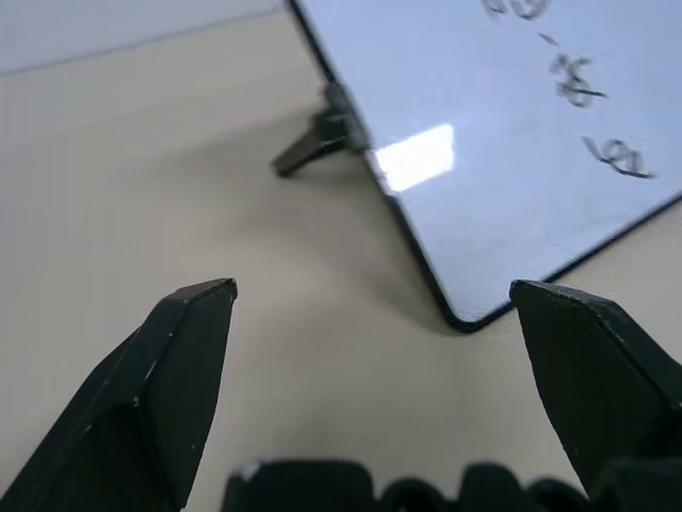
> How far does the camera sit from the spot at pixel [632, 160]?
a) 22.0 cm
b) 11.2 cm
a)
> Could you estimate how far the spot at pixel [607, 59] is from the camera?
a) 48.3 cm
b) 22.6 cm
b)
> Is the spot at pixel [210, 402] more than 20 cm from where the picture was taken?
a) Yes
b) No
b)
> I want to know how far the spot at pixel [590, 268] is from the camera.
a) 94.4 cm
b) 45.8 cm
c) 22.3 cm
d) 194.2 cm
c)
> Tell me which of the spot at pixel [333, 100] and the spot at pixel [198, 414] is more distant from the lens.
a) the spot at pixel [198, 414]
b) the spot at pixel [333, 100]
b)
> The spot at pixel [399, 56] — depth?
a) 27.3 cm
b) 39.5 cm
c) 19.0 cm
c)
